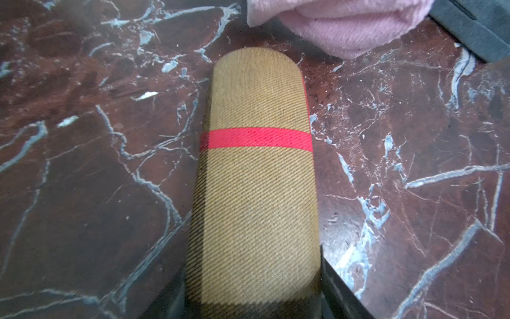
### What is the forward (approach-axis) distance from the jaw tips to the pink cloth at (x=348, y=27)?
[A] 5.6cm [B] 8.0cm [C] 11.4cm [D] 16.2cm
B

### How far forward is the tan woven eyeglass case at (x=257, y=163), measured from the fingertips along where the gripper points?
0.8cm

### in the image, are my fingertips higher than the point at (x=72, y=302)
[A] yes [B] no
A

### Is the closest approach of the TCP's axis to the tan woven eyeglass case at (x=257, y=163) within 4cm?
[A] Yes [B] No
B

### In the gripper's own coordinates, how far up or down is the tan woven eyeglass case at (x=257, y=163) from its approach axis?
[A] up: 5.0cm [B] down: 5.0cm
A

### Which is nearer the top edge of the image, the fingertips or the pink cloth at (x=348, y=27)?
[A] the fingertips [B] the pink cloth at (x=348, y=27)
B

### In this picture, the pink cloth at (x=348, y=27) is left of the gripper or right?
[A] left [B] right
B

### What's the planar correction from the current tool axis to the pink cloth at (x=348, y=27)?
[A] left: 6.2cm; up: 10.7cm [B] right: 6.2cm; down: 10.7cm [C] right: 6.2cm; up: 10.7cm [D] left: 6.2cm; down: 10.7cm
C

